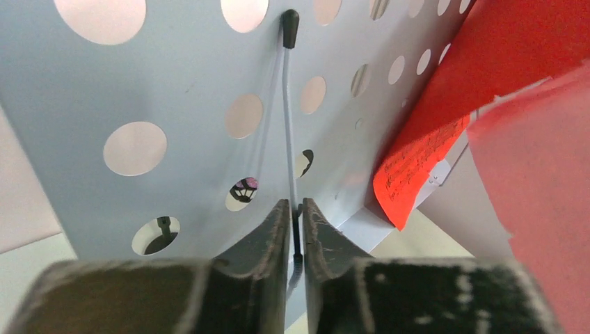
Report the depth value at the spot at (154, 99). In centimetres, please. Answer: 9.0 cm
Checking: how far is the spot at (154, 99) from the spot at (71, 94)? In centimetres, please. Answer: 2.1 cm
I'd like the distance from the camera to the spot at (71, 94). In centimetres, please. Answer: 7.4 cm
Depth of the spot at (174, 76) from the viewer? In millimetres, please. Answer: 91 mm
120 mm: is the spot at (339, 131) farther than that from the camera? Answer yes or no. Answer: Yes
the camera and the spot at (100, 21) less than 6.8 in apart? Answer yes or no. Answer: Yes
